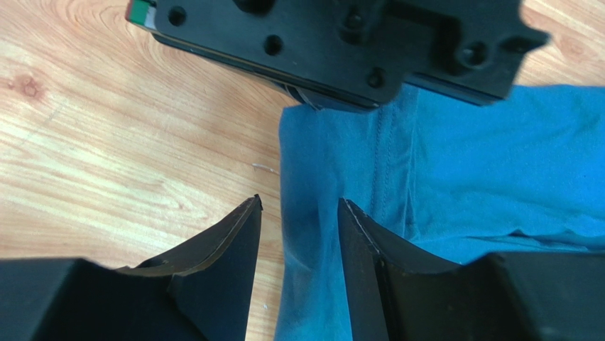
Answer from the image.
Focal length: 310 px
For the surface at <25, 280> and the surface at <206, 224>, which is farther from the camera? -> surface at <206, 224>
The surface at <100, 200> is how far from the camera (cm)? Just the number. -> 16.9
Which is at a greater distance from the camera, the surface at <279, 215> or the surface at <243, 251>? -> surface at <279, 215>
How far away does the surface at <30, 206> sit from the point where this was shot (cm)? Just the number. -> 16.5
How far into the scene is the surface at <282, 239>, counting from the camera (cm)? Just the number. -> 18.5
